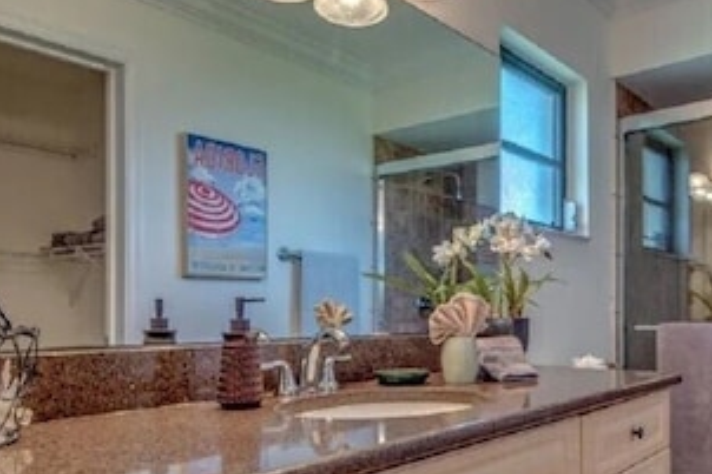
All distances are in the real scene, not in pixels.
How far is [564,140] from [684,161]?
718 millimetres

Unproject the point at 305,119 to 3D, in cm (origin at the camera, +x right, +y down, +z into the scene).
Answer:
(-10, -26, 163)

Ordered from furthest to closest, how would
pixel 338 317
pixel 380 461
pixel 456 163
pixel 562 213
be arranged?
pixel 562 213 → pixel 456 163 → pixel 338 317 → pixel 380 461

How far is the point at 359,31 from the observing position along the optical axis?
69.6 inches

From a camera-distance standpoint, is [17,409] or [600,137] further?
[600,137]

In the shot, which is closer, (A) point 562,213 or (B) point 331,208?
(B) point 331,208

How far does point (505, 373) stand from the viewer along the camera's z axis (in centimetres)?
161

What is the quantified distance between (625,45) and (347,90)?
154 cm

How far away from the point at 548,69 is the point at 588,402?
1600mm

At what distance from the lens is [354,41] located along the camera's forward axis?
176cm

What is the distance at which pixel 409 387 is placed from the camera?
60.5 inches

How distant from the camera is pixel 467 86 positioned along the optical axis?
2.05 m

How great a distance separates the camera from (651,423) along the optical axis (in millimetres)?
1484

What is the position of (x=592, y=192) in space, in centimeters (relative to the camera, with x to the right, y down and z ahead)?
(92, -17, 255)

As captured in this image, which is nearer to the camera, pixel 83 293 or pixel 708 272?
pixel 83 293

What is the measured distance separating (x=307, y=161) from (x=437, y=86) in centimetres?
54

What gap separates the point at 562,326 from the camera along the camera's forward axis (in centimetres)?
233

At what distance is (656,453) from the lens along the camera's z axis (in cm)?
149

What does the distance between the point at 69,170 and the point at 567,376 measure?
1.19 metres

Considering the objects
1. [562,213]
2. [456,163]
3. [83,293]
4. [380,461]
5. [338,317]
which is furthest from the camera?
[562,213]

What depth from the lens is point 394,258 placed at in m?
1.80

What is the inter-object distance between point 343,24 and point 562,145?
117 cm

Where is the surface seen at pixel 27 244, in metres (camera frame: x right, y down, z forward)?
(-0.50, 0.02, 1.17)
